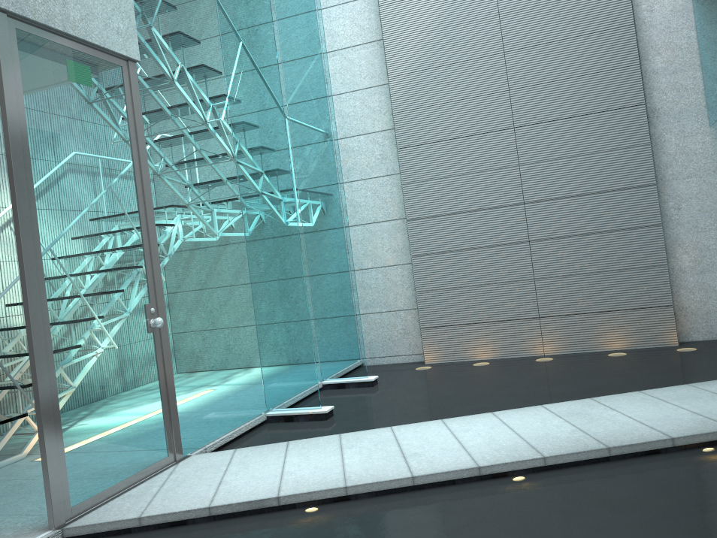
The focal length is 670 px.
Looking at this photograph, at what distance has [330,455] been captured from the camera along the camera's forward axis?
3129mm

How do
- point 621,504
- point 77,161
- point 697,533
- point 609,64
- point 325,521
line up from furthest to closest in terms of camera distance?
point 609,64
point 77,161
point 325,521
point 621,504
point 697,533

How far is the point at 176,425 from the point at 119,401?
0.44 metres

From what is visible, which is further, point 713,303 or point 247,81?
point 713,303

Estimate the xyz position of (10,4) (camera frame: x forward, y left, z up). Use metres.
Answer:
(2.64, 1.39, 1.06)

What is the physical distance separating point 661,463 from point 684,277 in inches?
117

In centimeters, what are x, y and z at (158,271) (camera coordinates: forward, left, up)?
(338, 102, -1)

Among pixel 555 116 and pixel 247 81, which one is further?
pixel 555 116

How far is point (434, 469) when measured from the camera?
8.99 ft

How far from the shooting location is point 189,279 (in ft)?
12.0

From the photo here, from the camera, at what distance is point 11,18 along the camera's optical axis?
8.75 ft

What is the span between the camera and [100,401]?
2917mm

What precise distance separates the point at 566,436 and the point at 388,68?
12.3 ft

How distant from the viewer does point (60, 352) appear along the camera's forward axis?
108 inches

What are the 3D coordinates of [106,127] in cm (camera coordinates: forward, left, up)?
(314, 120, 67)

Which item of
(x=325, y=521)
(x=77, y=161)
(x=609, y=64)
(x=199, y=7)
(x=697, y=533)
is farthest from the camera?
(x=609, y=64)

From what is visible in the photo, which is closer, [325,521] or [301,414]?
[325,521]

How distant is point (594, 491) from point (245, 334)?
7.71 feet

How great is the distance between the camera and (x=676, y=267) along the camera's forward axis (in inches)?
205

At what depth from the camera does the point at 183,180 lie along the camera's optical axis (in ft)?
12.1

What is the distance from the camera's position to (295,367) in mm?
4226

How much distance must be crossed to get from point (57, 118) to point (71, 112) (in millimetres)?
95

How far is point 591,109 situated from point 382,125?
1779 mm
